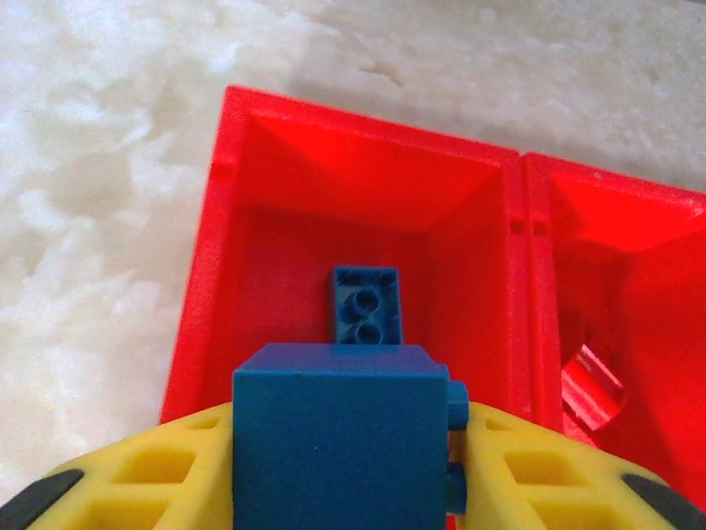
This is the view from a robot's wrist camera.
the blue lego near (331, 409) camera distance: 7.6 centimetres
distance camera to the spot at pixel (526, 240): 16.7 centimetres
the spot at pixel (667, 115) depth value: 32.7 centimetres
sensor-to-spot at pixel (472, 207) distance: 19.2 centimetres
the spot at pixel (222, 505) z-depth: 7.3 centimetres
the spot at pixel (627, 66) distance from viewpoint: 33.0 centimetres
the blue lego near (331, 409)–the spot at pixel (643, 115) distance: 35.9 centimetres
the spot at pixel (643, 115) camera distance: 32.0 centimetres
